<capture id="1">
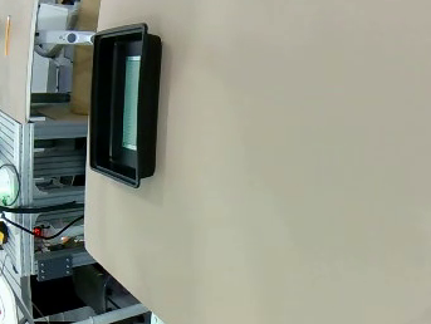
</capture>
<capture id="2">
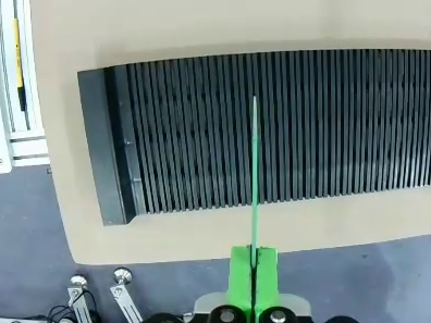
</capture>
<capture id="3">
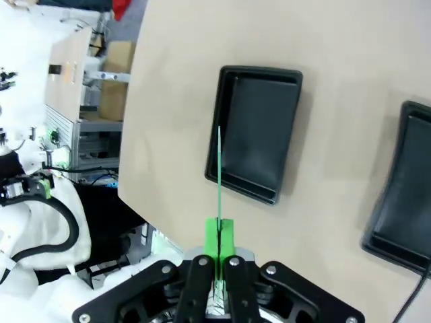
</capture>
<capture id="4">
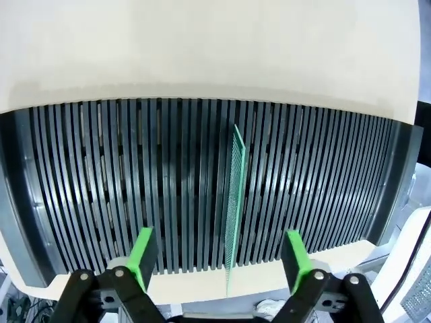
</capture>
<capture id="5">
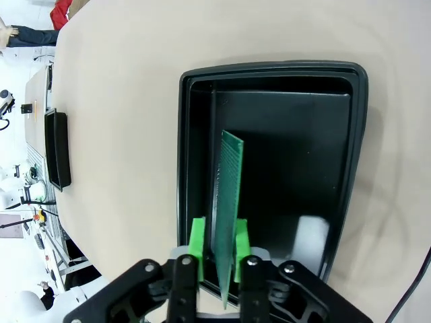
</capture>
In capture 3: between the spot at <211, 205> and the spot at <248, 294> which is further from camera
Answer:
The spot at <211, 205>
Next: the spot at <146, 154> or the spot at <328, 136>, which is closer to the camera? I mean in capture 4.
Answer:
The spot at <146, 154>
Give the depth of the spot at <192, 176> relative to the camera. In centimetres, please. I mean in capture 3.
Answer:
46.9 cm
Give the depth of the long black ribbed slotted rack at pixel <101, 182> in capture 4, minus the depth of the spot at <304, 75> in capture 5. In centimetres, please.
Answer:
6.1 cm
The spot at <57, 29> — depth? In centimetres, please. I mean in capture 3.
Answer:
213.5 cm
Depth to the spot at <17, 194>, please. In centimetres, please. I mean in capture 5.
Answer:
122.7 cm
